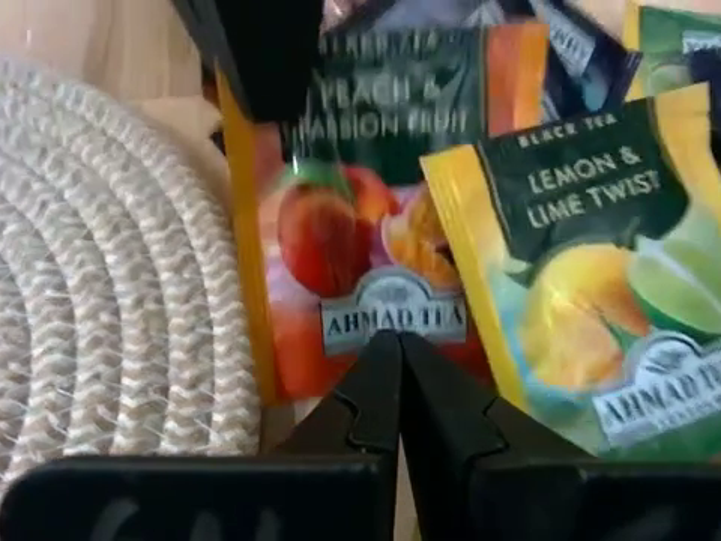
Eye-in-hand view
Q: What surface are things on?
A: A light wooden surface.
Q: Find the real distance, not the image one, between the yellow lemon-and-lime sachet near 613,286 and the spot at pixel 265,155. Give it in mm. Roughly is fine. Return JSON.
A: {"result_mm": 72}
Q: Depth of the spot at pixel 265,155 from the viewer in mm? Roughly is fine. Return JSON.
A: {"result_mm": 99}
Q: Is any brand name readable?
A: Yes, Ahmad Tea.
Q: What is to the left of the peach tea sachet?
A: A round, cream-coloured woven mat is to the left of it.
